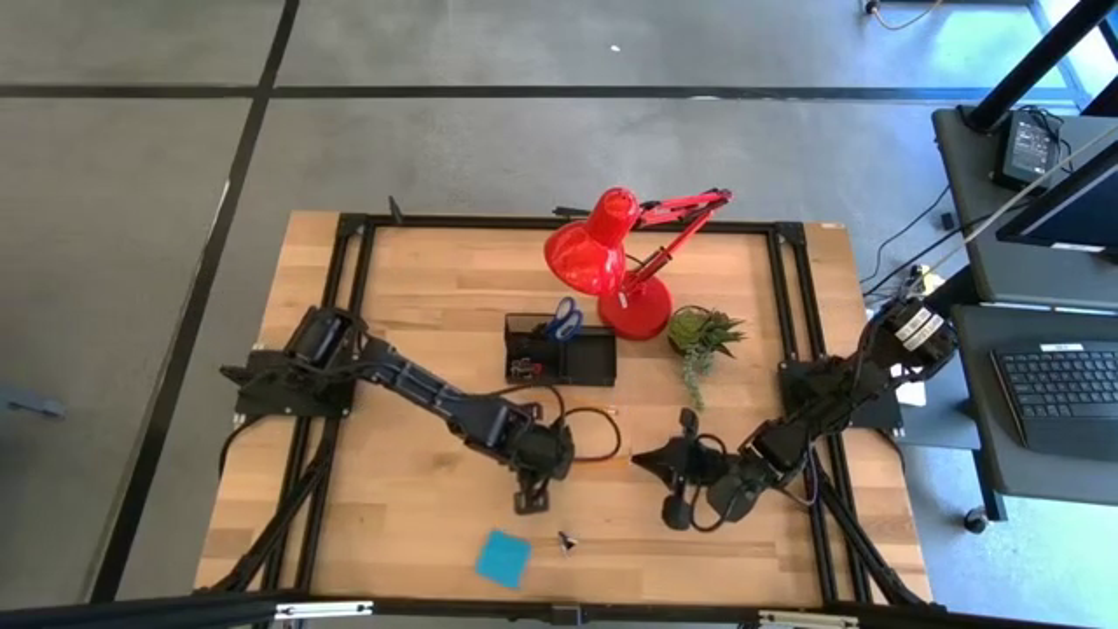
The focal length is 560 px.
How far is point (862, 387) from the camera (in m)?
0.682
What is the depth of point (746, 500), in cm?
75.3
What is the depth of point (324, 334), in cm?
68.9
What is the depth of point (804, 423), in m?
0.760
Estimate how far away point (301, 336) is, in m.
0.689
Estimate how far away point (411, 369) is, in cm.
70.9
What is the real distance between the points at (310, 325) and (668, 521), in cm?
57.7
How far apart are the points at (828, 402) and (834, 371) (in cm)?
18.3
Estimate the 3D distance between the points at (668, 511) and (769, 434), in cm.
18.9
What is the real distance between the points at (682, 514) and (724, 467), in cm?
9.5
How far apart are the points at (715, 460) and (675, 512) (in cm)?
10.0
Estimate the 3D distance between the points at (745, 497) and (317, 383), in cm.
67.1
